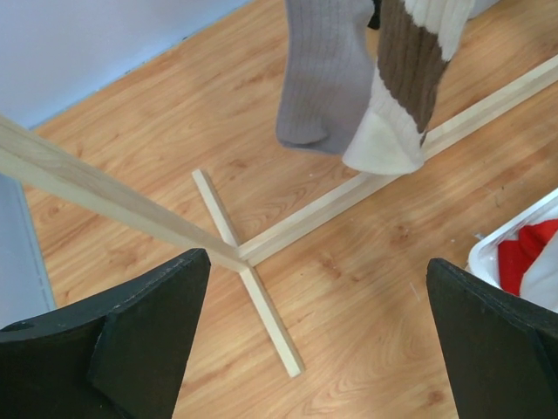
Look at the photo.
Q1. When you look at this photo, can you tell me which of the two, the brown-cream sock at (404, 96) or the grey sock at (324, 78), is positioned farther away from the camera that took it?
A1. grey sock

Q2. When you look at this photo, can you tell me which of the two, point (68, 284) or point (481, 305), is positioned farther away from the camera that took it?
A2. point (68, 284)

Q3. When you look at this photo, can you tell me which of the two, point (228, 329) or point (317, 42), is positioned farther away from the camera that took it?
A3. point (228, 329)

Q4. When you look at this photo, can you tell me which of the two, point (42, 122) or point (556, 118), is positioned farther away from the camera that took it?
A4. point (42, 122)

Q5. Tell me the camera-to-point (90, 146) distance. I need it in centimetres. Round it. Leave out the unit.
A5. 57

